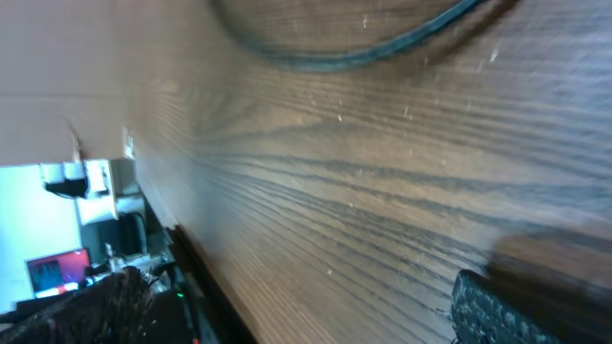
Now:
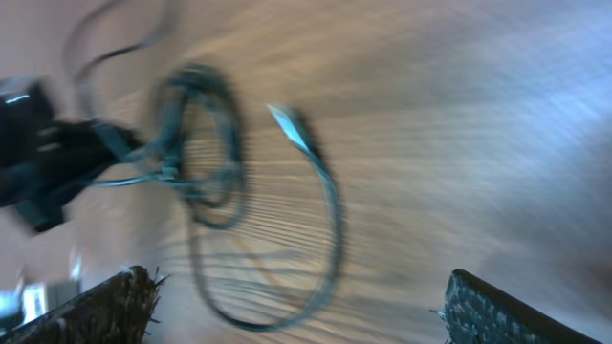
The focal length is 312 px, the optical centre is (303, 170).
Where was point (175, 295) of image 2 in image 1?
[241, 206]
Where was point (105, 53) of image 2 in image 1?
out of view
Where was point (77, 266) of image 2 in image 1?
[129, 148]
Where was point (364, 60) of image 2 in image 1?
out of view
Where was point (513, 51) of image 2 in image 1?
out of view
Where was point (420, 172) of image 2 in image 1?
out of view
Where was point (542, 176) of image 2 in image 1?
out of view
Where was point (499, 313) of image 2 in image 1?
on the gripper
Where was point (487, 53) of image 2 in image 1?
out of view
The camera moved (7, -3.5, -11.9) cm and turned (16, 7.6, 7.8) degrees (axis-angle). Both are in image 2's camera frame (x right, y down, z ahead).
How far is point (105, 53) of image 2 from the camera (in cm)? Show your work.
Match in image 1: out of view, so can't triangulate
Estimated depth: about 50.0 cm
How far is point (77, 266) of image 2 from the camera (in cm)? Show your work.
Match in image 1: (129, 148)
Lens distortion: small
Corrected for the turn = (129, 148) rotated by (-16, -7.6, -7.8) degrees = (68, 268)
Parallax in x = 68 - 77 = -9 px, too small to triangulate
Estimated depth: about 79.5 cm
